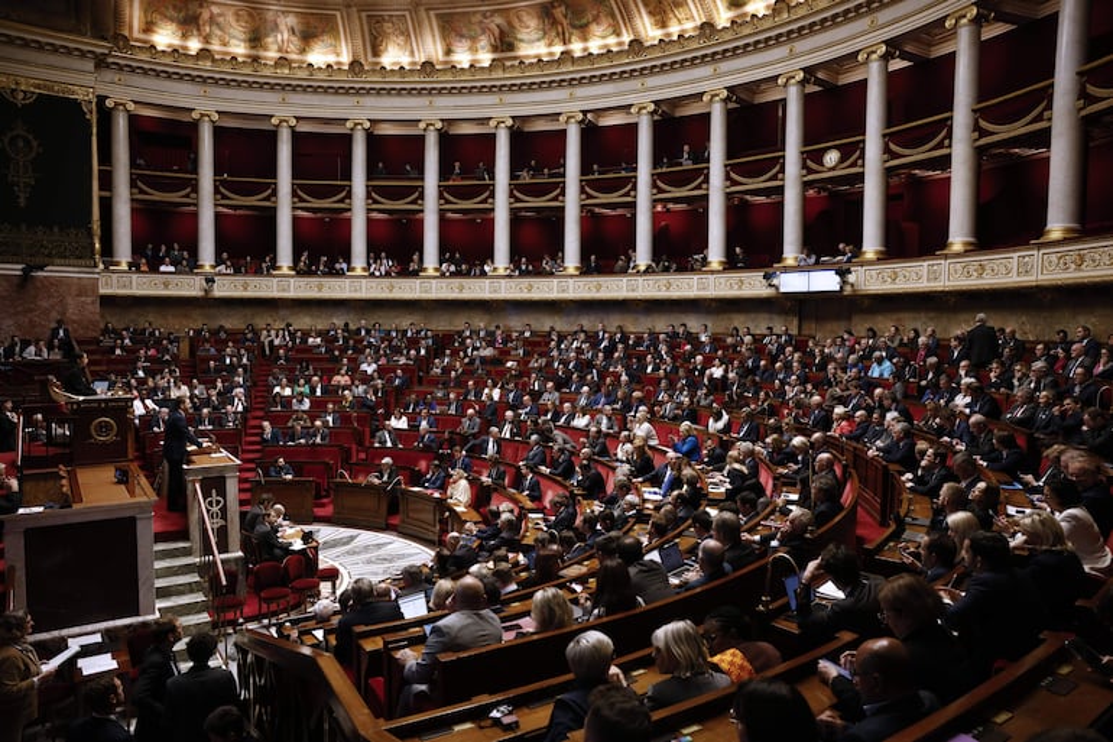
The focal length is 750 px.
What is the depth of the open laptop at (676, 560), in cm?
615.4
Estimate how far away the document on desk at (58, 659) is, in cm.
610.2
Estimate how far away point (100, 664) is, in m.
6.76
